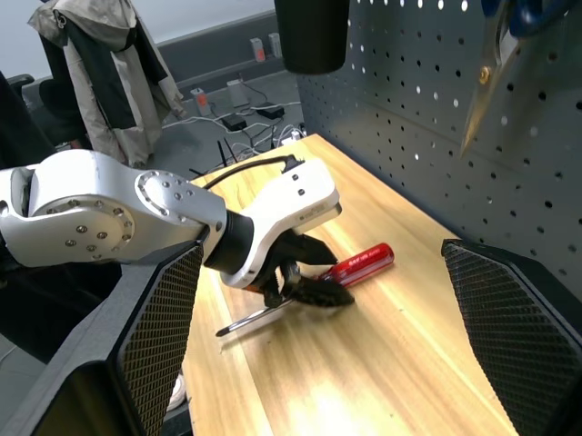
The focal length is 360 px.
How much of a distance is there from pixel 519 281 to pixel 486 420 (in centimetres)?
21.1

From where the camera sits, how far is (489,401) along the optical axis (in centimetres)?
23.7

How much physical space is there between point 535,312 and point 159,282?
0.073 m

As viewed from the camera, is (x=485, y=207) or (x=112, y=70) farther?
(x=112, y=70)

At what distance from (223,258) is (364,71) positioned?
27.0 centimetres

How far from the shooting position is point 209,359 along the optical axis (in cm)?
31.7

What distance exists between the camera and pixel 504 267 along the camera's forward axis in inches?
3.02

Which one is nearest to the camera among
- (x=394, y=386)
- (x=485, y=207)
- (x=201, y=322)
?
(x=394, y=386)

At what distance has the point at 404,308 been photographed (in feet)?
1.008

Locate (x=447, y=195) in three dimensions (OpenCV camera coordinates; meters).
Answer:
(0.156, -0.022, 0.348)

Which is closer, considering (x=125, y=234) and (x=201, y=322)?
(x=125, y=234)

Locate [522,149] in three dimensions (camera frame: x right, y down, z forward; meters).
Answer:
(0.165, -0.048, 0.249)

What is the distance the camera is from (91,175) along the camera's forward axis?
0.658 ft

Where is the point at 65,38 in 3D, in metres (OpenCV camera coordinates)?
(-0.762, -0.622, 1.228)

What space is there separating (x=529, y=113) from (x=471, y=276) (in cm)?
20.2

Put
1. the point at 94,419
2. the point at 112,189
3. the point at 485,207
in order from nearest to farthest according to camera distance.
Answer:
the point at 94,419 < the point at 112,189 < the point at 485,207

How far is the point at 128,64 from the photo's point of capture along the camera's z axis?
1.378m

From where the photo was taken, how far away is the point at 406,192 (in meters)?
0.417

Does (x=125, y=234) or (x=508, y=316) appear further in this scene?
(x=125, y=234)

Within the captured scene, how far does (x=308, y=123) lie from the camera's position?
63.9cm

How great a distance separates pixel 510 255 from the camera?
0.080 m

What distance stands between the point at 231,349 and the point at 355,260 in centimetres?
14.0
